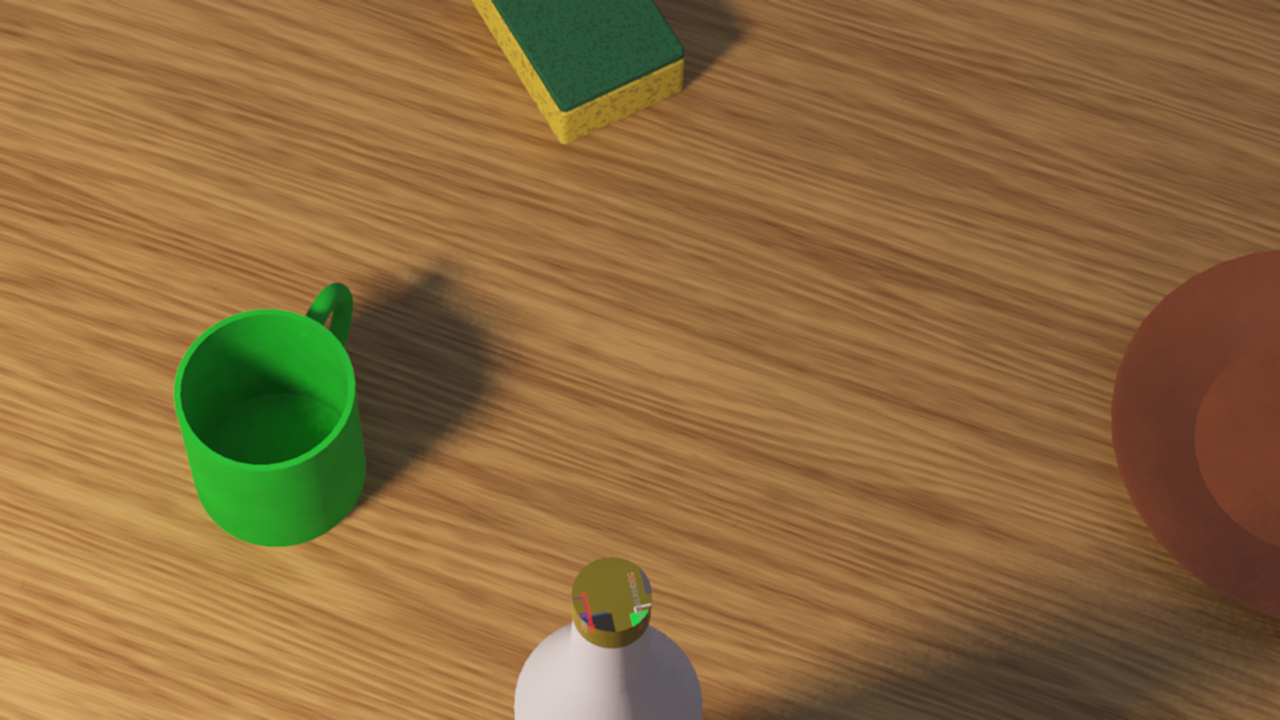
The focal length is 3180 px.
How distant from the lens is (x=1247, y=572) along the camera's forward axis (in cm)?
150.3

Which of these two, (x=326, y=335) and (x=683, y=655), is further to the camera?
(x=326, y=335)

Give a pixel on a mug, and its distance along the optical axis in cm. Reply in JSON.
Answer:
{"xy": [274, 416], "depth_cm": 154.0}

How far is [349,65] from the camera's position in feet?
5.36

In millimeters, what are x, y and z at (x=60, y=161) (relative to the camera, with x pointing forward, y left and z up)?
(1606, 293, 100)

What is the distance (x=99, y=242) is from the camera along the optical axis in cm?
158.6

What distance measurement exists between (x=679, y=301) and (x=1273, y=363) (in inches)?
11.57

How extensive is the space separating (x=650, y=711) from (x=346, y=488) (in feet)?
0.98

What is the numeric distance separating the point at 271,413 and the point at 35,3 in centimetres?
27.2

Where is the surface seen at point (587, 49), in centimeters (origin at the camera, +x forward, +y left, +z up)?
(159.7, 2.6, 15.6)

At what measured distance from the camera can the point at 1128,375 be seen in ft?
5.06

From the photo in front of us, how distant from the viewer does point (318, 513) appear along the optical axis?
1494 mm

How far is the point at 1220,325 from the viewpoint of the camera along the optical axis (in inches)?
61.60

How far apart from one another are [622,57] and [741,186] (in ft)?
0.29

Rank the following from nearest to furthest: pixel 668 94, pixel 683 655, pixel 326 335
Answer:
pixel 683 655, pixel 326 335, pixel 668 94

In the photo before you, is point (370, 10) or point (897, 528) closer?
point (897, 528)

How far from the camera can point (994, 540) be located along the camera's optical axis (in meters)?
1.52

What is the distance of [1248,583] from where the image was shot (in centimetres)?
149.7
